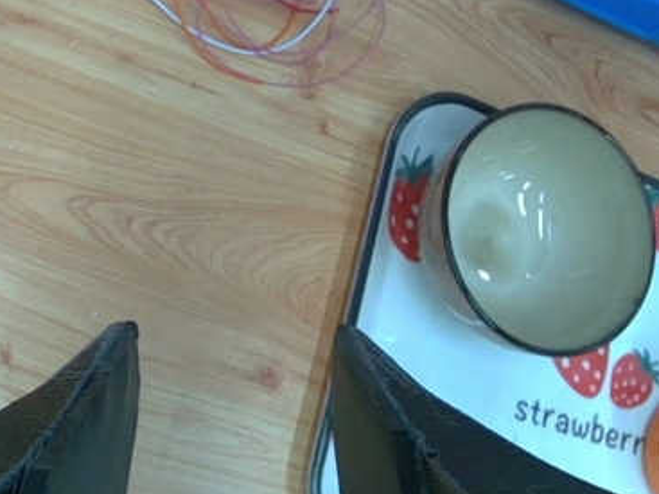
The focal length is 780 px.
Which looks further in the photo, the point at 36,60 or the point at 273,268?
the point at 273,268

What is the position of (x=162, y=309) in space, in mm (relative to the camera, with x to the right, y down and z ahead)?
(-85, 32, 384)

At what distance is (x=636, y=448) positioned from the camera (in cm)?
49.4

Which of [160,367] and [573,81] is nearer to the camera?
[160,367]

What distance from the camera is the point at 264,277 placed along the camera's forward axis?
0.41 m

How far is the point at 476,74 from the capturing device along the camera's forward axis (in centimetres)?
48.4

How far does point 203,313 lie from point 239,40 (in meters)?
0.15

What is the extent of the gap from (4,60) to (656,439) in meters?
0.43

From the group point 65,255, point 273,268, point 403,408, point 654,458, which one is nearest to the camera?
point 403,408

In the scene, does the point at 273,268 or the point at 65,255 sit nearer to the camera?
the point at 65,255

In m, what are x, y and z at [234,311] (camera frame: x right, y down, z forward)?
(-0.050, 0.033, 0.400)

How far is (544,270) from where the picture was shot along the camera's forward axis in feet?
1.48

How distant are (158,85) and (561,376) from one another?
0.29 m

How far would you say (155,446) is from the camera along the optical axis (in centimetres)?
37.4

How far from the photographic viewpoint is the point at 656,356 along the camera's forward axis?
1.672 ft

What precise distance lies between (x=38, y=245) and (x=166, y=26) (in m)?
0.14

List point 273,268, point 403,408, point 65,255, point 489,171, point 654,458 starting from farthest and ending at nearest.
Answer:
point 654,458 > point 489,171 > point 273,268 > point 65,255 > point 403,408

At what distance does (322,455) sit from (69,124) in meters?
0.21

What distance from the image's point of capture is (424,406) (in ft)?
0.34

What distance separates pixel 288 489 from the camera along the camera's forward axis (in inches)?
15.77

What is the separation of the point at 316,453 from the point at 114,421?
0.993ft

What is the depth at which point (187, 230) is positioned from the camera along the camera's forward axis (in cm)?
39.5

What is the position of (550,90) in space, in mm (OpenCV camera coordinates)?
(137, -99, 507)
